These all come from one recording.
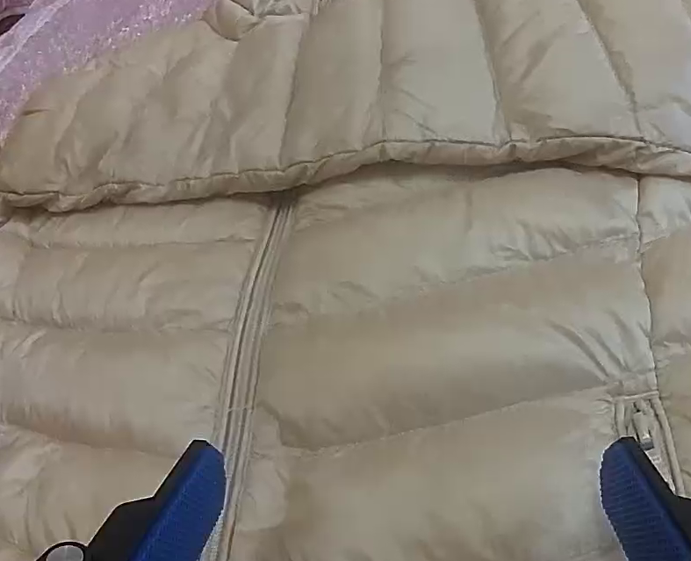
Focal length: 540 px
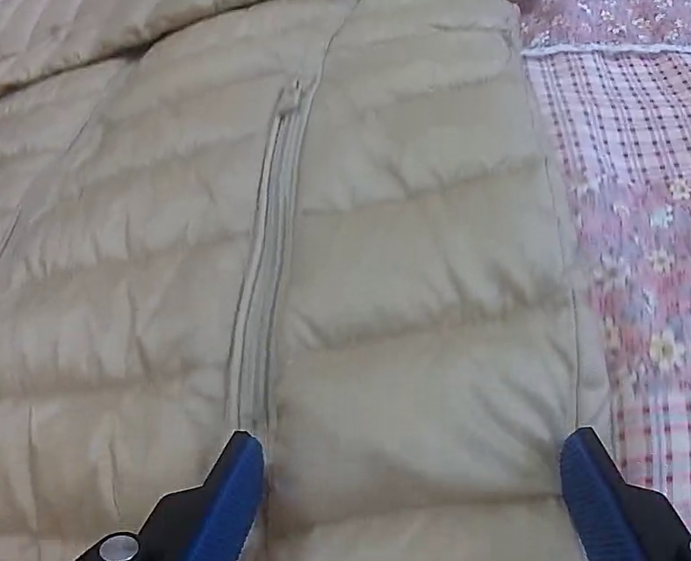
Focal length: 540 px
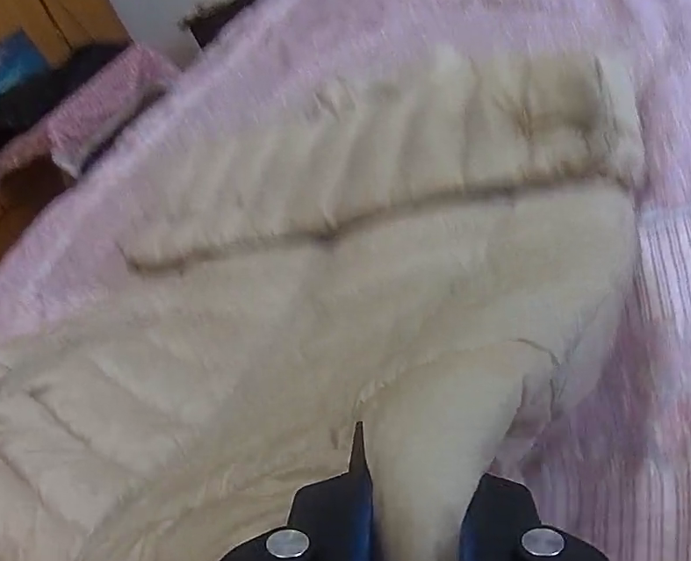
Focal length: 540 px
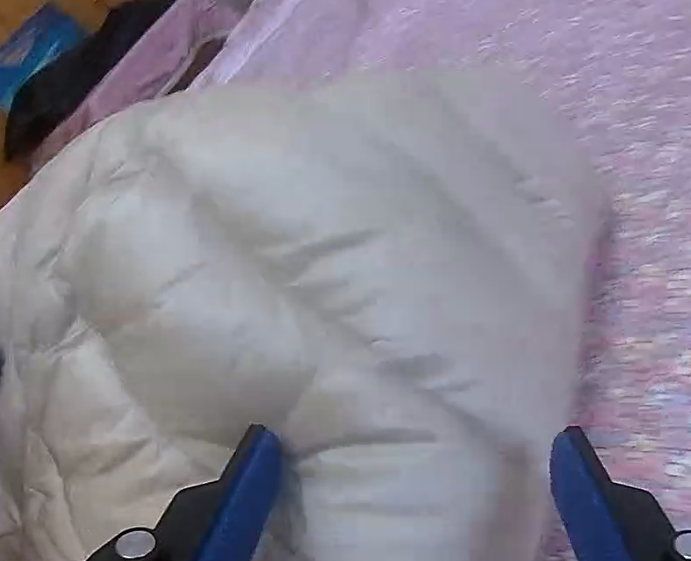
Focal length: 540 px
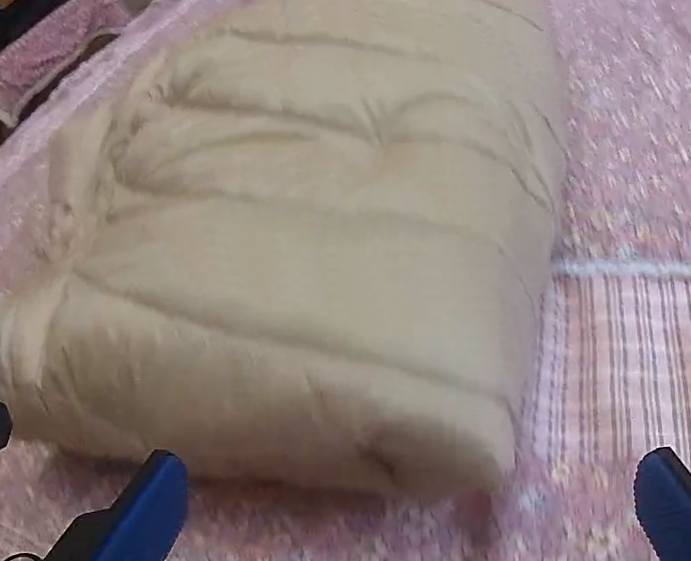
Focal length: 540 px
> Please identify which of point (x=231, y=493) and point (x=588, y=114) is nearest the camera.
point (x=231, y=493)
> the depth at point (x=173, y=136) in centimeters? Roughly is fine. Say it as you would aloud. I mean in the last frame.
twenty-two centimetres
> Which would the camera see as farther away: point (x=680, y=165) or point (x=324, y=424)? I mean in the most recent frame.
point (x=680, y=165)
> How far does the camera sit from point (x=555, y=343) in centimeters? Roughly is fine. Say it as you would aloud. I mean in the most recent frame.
twenty-one centimetres
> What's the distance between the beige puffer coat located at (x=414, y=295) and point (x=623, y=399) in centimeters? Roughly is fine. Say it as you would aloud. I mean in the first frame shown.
seven centimetres
